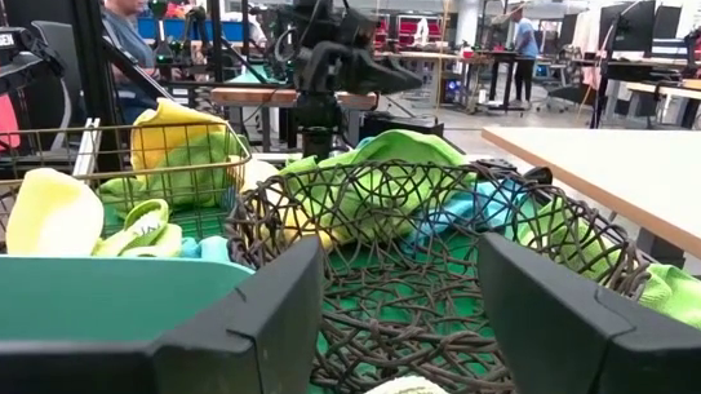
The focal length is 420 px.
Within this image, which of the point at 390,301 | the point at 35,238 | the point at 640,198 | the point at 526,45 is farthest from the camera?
the point at 526,45

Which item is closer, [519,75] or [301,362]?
[301,362]

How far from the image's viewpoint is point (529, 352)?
8.0cm

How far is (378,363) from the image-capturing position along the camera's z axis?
0.689 feet

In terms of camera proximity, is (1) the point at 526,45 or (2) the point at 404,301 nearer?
(2) the point at 404,301

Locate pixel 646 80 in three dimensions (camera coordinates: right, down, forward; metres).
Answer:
(2.432, -0.955, 3.329)

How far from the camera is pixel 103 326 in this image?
0.800 ft

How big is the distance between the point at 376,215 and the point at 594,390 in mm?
418

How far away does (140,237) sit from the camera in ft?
1.047

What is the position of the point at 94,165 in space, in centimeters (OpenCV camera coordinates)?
(-41.3, -5.0, 67.8)

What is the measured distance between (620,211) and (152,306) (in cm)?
67.2

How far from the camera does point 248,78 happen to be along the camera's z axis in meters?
2.349

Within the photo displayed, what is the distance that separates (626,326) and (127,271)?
0.242 m

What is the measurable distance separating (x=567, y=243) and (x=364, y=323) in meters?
0.257

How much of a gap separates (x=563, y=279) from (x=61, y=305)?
26.7 cm

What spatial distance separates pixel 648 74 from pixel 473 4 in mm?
2132

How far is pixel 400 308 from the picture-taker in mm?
393

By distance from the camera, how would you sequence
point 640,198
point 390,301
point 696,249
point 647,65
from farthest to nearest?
point 647,65 > point 640,198 > point 696,249 > point 390,301

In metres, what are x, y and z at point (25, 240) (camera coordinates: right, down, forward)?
(-0.246, 0.033, 0.319)

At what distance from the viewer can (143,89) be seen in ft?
2.314

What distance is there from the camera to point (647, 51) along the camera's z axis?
342.3 centimetres

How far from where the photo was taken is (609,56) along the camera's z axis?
349.6 centimetres
